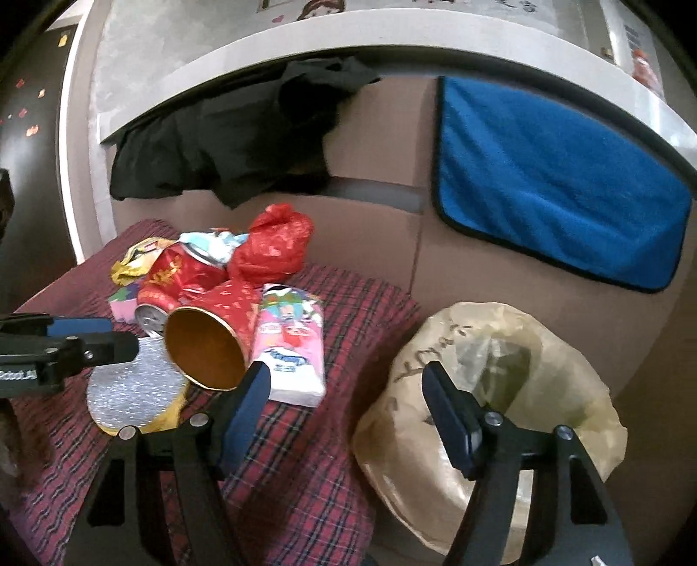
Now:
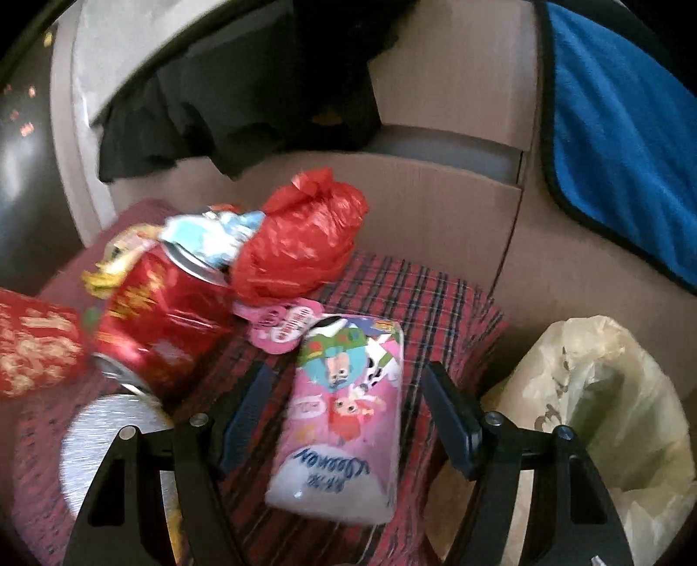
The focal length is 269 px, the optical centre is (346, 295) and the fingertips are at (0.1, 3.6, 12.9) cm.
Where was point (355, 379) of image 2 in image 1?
[297, 318]
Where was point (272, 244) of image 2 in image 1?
[253, 246]
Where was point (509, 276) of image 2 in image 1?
[420, 278]
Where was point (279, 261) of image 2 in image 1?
[257, 257]
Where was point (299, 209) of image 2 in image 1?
[270, 227]
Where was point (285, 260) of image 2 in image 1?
[261, 256]
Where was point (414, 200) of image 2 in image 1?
[351, 226]
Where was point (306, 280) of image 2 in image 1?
[274, 270]
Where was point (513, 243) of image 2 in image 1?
[420, 254]
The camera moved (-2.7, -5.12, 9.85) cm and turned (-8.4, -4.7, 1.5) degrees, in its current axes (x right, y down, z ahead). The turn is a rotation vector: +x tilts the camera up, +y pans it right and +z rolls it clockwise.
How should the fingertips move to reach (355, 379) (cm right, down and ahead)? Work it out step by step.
Same point in image 1: (297, 318)
Lens distortion: small
With the camera's turn undone = (297, 318) rotated by (8.4, 4.7, -1.5) degrees = (320, 279)
Disparity in y = 279 − 379 = -100 px
Pixels from centre = 279 − 295 = -16 px
Depth = (focal length × move down − pixels from centre × move ahead) / disparity = (269 × (-5.12) − (-16) × 9.85) / (-100) = (-1377.28 − (-157.6)) / (-100) = -1219.68 / (-100) = 12.2 cm
Right of the camera ≈ 0.4 cm
Down from the camera ≈ 4.0 cm
Offset = (right, down, depth) − fingertips = (0.4, 4.0, 12.2) − (0.1, 3.6, 12.9) = (0.3, 0.4, -0.7) cm
Is that point where the fingertips would close? yes
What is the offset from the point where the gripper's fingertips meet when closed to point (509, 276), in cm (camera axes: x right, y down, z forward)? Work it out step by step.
Same point in image 1: (420, 278)
Lens distortion: too large to triangulate
Depth by eye ≈ 20.1 cm
Right of the camera ≈ 14.0 cm
Down from the camera ≈ -1.6 cm
Offset = (right, down, depth) − fingertips = (14.0, -1.6, 20.1) − (0.1, 3.6, 12.9) = (13.9, -5.2, 7.2) cm
Is that point where the fingertips would close? no
